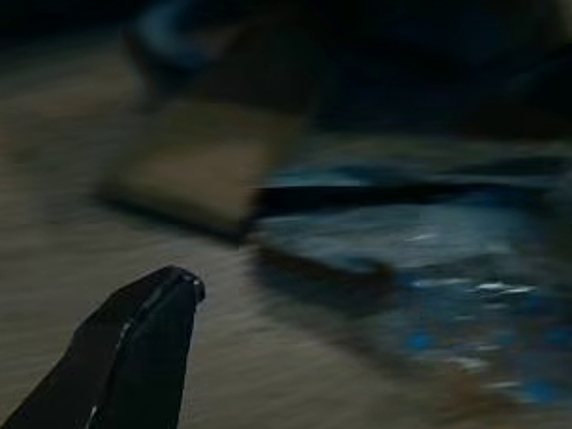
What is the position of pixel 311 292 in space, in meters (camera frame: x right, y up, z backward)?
(0.006, -0.017, -0.167)

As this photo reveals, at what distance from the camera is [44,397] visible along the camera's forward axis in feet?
0.256

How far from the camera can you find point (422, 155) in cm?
20.0

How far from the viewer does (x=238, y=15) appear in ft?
0.825

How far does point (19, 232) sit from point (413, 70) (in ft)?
0.405

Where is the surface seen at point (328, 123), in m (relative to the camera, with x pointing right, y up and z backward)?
(0.012, 0.025, -0.211)

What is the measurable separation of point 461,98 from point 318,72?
0.142 feet

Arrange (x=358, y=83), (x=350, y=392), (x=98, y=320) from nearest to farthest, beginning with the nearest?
(x=98, y=320)
(x=350, y=392)
(x=358, y=83)

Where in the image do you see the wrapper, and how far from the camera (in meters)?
(492, 307), 0.163 meters

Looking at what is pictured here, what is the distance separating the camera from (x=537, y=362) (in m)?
0.153

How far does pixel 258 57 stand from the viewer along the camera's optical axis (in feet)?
0.764

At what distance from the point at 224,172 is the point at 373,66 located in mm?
70

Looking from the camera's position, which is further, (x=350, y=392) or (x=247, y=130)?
(x=247, y=130)

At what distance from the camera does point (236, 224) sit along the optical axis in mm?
179

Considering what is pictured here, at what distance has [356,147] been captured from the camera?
20.4 centimetres

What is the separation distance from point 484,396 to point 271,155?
8.3 centimetres

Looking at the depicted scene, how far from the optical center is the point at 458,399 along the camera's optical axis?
0.147 m

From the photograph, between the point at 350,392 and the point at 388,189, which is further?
the point at 388,189
